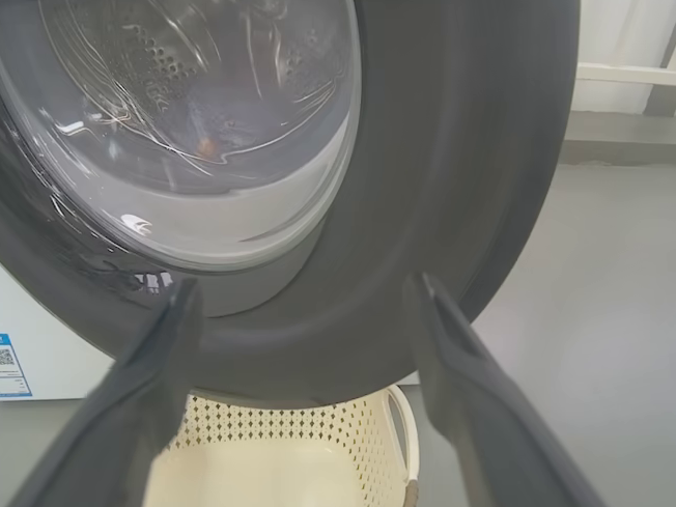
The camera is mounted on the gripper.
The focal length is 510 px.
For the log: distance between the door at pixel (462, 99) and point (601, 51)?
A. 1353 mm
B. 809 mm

A. 1353 mm

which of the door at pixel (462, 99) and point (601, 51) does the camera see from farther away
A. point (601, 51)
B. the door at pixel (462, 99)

A. point (601, 51)

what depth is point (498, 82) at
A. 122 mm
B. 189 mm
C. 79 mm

B. 189 mm

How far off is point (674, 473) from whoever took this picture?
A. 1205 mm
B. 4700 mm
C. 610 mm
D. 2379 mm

C. 610 mm

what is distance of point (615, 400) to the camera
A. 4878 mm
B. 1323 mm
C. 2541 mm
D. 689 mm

D. 689 mm

